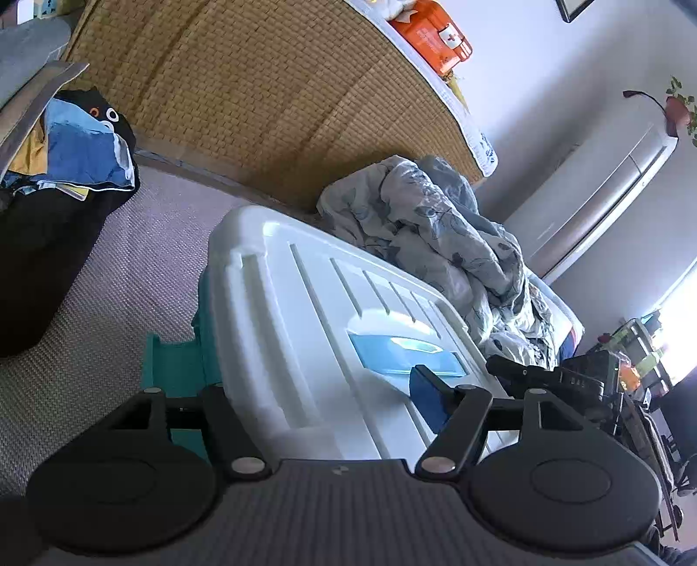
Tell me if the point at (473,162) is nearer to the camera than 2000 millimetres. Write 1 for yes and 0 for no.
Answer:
1
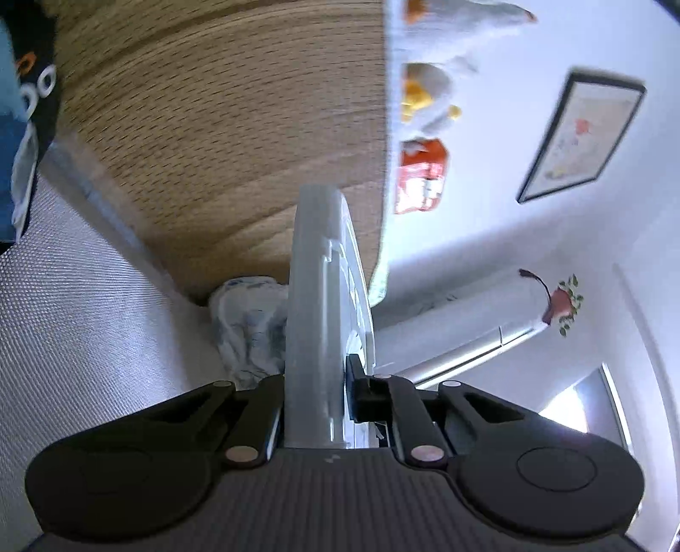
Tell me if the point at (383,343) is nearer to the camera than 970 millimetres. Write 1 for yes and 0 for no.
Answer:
0
